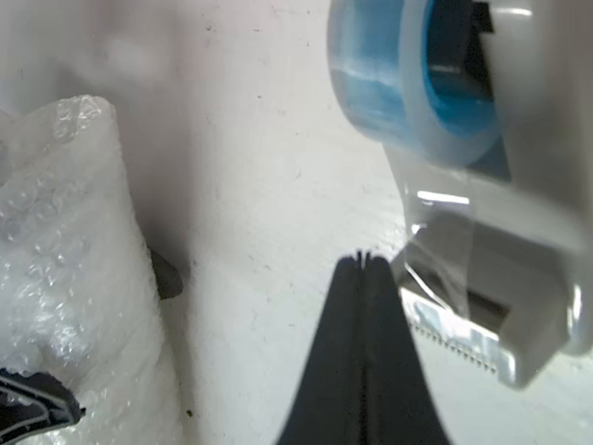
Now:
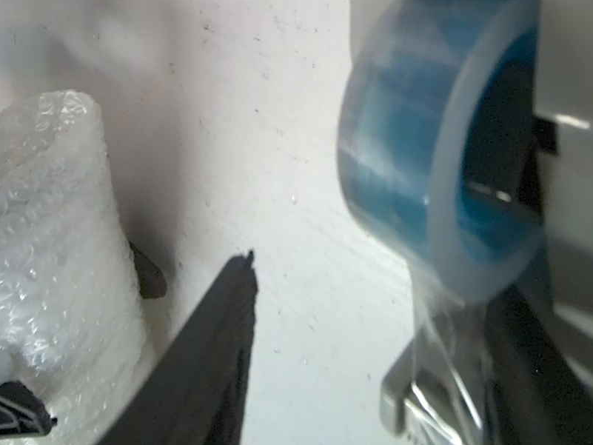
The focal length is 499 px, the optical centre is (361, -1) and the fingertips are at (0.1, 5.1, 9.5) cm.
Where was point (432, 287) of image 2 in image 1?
[419, 160]
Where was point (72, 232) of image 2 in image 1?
[95, 221]
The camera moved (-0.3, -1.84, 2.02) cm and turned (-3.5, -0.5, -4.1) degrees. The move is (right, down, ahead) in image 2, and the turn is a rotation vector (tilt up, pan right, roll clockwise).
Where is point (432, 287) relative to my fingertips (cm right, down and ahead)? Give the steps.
Match in image 1: (419, 160)
Lens distortion: small
With the camera's turn undone = (419, 160) rotated by (3.5, 0.5, 4.1) degrees = (412, 131)
Parallax in y = 131 - 287 = -156 px
Pixels from centre = 131 - (-1) = 132 px
Depth = (focal length · move down - pixels from centre · move ahead) / parallax = (499 · (-1.84) - 132 · 2.02) / (-156) = (-918.16 - 266.64) / (-156) = -1184.8 / (-156) = 7.6 cm
Right of the camera ≈ 1.1 cm
Down from the camera ≈ 4.1 cm
Offset = (right, down, depth) - fingertips = (1.1, 4.1, 7.6) - (0.1, 5.1, 9.5) = (1.0, -1.0, -1.9) cm
If I closed now, would that point be between the fingertips? maybe
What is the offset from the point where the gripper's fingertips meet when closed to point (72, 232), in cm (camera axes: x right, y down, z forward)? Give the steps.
Match in image 1: (95, 221)
Lens distortion: small
With the camera's turn undone = (95, 221) rotated by (3.5, 0.5, 4.1) degrees = (93, 166)
Parallax in y = 166 - 232 = -66 px
Pixels from centre = 166 - (-1) = 167 px
Depth = (focal length · move down - pixels from centre · move ahead) / parallax = (499 · (-1.84) - 167 · 2.02) / (-66) = (-918.16 - 337.34) / (-66) = -1255.5 / (-66) = 19.0 cm
Right of the camera ≈ -11.0 cm
Down from the camera ≈ 8.3 cm
Offset = (right, down, depth) - fingertips = (-11.0, 8.3, 19.0) - (0.1, 5.1, 9.5) = (-11.1, 3.2, 9.5) cm
If I closed now, would that point be between the fingertips? no
